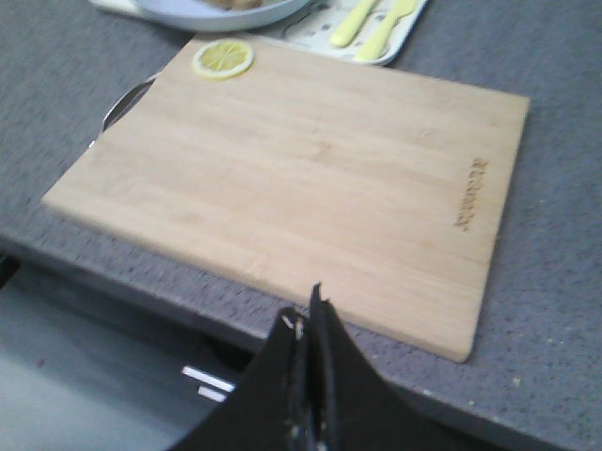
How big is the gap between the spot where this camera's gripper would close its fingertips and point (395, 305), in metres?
0.188

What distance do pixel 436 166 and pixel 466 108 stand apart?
0.242 feet

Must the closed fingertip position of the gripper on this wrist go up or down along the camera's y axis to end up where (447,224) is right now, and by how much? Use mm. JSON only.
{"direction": "up", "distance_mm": 25}

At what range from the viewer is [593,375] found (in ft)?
0.901

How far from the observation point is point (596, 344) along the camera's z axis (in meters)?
0.286

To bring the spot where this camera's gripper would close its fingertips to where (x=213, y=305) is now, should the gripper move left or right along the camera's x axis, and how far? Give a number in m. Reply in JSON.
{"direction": "left", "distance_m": 0.061}

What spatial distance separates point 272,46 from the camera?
0.465 metres

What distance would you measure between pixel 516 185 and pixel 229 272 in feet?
0.757

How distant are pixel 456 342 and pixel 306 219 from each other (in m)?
0.129

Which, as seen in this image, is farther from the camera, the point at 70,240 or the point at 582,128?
the point at 582,128

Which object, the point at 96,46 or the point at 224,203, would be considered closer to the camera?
the point at 224,203

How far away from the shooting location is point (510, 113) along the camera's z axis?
1.275 feet

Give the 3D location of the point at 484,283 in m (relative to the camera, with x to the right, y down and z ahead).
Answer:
(0.120, 0.044, 0.299)

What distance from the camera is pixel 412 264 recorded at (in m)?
0.309

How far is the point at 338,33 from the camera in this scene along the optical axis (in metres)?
0.484

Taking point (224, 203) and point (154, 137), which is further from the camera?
point (154, 137)

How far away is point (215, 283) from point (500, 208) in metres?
0.210

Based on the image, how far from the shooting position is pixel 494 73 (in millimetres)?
448

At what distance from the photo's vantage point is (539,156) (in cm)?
38.0

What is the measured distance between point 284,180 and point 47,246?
18.7cm

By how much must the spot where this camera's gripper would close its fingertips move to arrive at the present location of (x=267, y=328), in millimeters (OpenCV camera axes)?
(-23, 43, 189)

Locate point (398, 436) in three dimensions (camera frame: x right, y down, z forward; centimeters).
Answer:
(1.3, 3.0, 6.3)

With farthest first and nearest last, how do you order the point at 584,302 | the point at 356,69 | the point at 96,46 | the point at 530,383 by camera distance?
the point at 96,46
the point at 356,69
the point at 584,302
the point at 530,383

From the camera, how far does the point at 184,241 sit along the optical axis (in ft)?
1.090

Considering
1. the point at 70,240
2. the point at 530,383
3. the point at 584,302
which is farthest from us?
the point at 70,240

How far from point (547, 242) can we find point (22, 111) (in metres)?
0.474

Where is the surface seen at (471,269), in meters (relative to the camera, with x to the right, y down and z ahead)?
(0.114, 0.036, 0.305)
